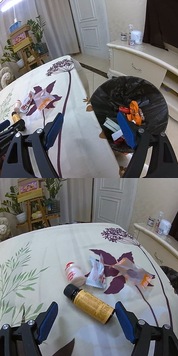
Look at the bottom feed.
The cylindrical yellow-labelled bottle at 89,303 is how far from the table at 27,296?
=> 10.4 cm
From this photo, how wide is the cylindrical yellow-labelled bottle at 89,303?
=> 2.3 cm
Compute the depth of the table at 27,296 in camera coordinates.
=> 13.6 cm
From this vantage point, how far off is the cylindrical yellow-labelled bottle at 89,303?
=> 11.2 cm
